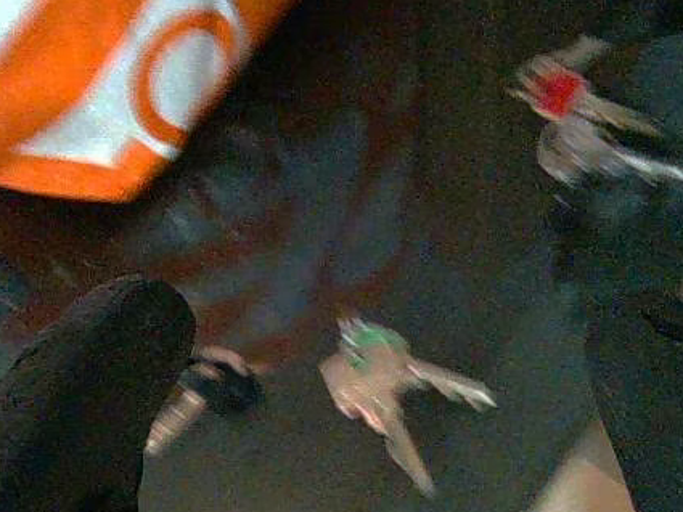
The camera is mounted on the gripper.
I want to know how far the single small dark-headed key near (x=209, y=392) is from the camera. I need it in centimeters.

About 25 centimeters.

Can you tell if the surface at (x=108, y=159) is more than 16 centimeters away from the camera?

Yes.

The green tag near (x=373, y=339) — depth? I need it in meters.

About 0.24 meters.

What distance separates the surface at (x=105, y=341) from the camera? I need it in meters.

About 0.08 meters.

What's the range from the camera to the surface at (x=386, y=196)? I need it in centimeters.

About 28 centimeters.

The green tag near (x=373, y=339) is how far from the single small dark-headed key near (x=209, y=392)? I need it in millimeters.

About 66 millimeters.

